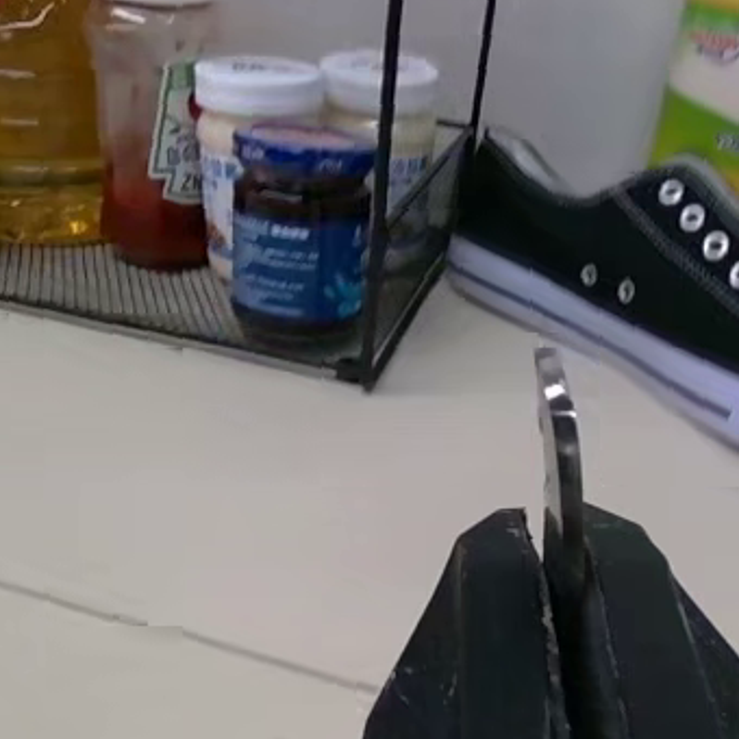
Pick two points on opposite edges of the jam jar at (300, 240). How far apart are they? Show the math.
Actual size ≈ 8.7 cm
Edge pixels: (298, 338), (304, 126)
Apparent size = √((304 − 298)² + (338 − 126)²) = 212 px
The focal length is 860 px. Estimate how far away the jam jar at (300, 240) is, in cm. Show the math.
Depth = focal length × actual size ÷ apparent size = 860 × 8.7 ÷ 212 = 35.3 cm
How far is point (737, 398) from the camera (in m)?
0.340
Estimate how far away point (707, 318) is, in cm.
35.2
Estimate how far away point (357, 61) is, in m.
0.406
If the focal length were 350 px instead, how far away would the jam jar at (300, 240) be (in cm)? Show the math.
Depth = focal length × actual size ÷ apparent size = 350 × 8.7 ÷ 212 = 14.4 cm
